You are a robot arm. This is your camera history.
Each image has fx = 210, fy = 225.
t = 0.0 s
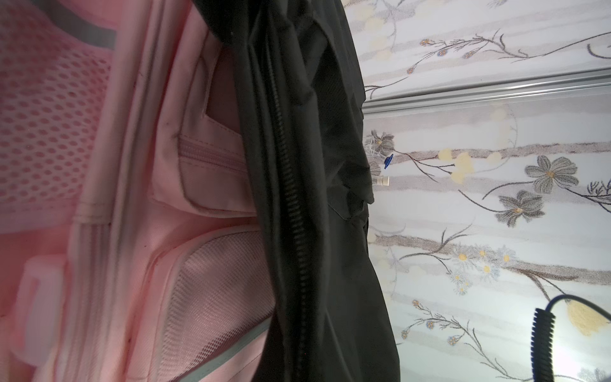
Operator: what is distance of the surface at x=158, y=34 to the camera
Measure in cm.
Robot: About 9.5 centimeters from the camera.
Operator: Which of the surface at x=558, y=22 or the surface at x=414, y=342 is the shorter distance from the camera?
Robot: The surface at x=558, y=22 is closer.
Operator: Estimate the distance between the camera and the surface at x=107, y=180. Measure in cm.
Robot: Close to 8.8 centimeters.
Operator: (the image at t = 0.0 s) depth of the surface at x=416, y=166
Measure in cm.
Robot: Roughly 68.2 centimeters from the viewpoint.
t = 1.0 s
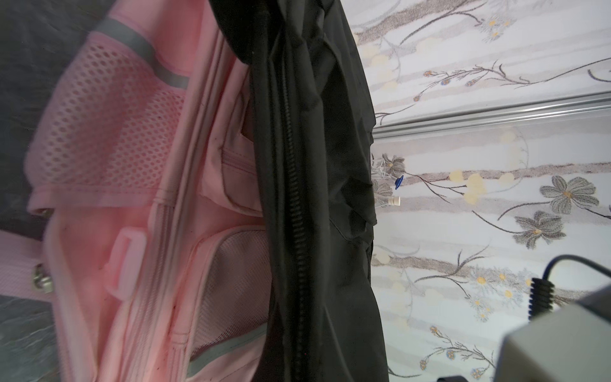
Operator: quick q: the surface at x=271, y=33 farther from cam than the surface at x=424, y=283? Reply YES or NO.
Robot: NO
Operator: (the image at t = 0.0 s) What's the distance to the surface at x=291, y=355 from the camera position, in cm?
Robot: The camera is 6.3 centimeters from the surface at x=291, y=355.
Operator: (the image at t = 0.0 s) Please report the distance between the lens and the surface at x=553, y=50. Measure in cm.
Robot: It's about 46.6 centimeters away.
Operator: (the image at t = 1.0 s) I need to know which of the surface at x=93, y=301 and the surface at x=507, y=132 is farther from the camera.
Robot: The surface at x=507, y=132, I'd say.
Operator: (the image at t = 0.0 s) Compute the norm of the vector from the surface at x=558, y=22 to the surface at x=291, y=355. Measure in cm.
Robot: Roughly 68.0 centimeters.
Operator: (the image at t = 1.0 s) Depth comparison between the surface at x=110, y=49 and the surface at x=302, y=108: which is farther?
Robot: Probably the surface at x=110, y=49.
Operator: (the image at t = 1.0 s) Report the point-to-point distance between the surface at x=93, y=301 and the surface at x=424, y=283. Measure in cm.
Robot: 75.0 centimeters or so.
